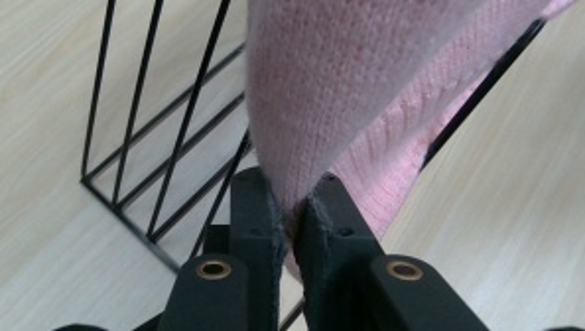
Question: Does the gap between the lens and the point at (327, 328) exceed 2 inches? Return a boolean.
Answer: True

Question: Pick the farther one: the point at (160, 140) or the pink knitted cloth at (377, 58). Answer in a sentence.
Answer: Of the point at (160, 140) and the pink knitted cloth at (377, 58), the one farther from the camera is the point at (160, 140).

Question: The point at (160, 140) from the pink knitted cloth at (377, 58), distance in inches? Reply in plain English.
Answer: Straight-line distance, the point at (160, 140) to the pink knitted cloth at (377, 58): 9.6 inches.

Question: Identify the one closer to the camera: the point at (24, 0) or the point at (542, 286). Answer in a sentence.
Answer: In this photo, of the point at (24, 0) and the point at (542, 286), the one closer to the camera is the point at (542, 286).

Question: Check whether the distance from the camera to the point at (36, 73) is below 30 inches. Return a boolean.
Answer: True

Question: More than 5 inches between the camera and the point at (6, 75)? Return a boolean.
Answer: True

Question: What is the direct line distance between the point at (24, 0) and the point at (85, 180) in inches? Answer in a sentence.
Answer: The 3D distance between the point at (24, 0) and the point at (85, 180) comes to 7.4 inches.

